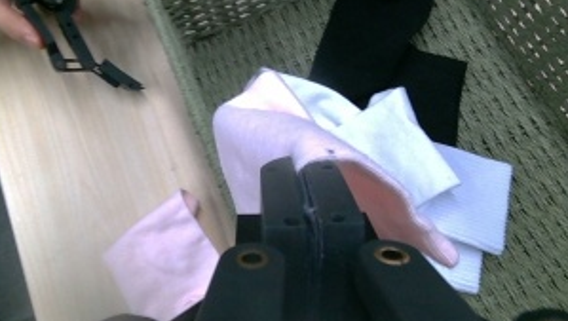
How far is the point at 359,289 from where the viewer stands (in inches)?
2.84

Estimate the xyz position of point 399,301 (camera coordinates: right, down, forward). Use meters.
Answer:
(0.017, 0.021, 0.061)

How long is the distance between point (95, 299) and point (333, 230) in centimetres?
30.4

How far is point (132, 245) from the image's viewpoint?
307 millimetres

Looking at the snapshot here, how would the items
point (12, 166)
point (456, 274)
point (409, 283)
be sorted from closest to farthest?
1. point (409, 283)
2. point (456, 274)
3. point (12, 166)

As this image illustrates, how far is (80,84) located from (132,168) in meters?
0.10

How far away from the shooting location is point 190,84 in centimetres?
24.1

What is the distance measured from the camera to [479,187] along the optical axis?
305mm

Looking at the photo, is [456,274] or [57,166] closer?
[456,274]

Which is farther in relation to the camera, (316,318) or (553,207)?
(553,207)

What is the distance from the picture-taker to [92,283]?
0.32 m

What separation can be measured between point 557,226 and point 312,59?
0.741 ft

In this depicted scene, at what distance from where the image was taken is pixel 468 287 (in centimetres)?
29.3

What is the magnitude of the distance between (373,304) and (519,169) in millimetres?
304

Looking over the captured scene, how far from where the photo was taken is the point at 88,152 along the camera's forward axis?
35.4 cm

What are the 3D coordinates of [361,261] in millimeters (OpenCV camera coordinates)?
(13, 18, 72)

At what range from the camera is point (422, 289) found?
0.209 ft

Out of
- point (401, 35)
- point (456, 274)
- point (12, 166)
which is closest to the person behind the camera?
point (456, 274)

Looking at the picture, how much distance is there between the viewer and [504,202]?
300mm

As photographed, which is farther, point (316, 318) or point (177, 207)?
point (177, 207)

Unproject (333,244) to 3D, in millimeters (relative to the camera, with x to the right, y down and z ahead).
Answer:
(9, 16, 81)

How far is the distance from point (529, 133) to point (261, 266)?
326 millimetres

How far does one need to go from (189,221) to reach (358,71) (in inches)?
6.89
